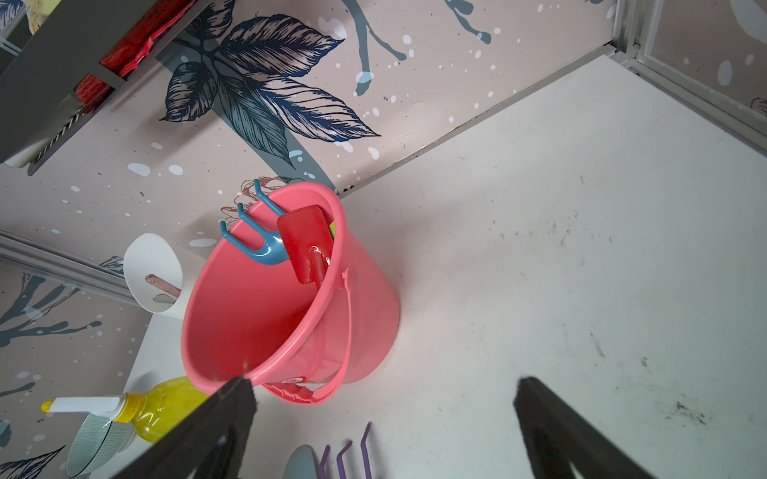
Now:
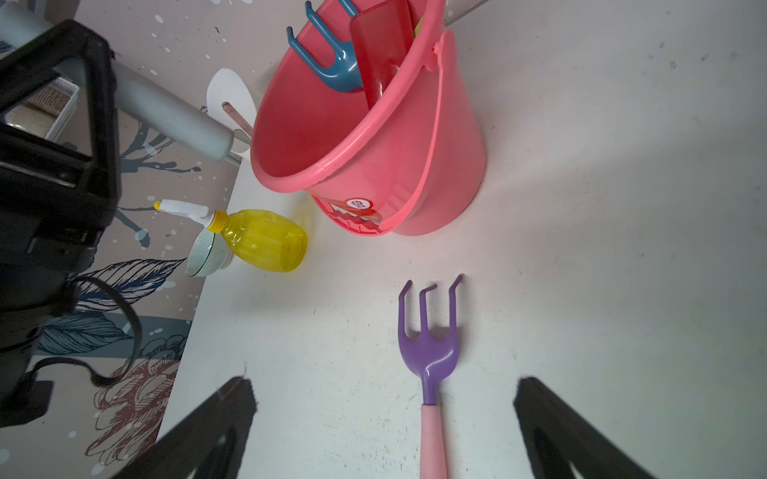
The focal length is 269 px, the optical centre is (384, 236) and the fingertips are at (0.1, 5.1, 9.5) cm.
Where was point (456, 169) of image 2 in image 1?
[374, 328]
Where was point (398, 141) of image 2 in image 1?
[322, 334]
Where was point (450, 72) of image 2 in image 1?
[354, 291]
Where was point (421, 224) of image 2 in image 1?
[354, 374]
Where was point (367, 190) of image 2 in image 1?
[299, 371]
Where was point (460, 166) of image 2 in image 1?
[378, 324]
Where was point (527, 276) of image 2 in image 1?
[445, 413]
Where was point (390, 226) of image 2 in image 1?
[323, 395]
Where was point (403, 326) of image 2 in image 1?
out of view
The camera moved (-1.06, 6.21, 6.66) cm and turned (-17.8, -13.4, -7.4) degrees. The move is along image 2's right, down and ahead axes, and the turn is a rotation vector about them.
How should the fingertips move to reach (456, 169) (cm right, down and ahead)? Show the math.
Match in image 1: (374, 328)
Lens distortion: small, but non-square pixels can throw off triangulation
Depth by eye ≈ 25.3 cm
Right of the camera ≈ 6.7 cm
Down from the camera ≈ -5.9 cm
From the fingertips = (right, down, depth) - fingertips = (6.7, -5.9, 25.3) - (0.1, 5.1, 9.5) = (6.6, -11.0, 15.8) cm
If I closed now, would that point be between the fingertips? no
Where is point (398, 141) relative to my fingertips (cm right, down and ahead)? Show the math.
Match in image 1: (322, 334)
Lens distortion: small, but non-square pixels can throw off triangulation
Depth by eye ≈ 19.0 cm
Right of the camera ≈ 0.9 cm
Down from the camera ≈ -6.2 cm
From the fingertips = (right, down, depth) - fingertips = (0.9, -6.2, 19.0) - (0.1, 5.1, 9.5) = (0.8, -11.3, 9.5) cm
If I closed now, would that point be between the fingertips? no
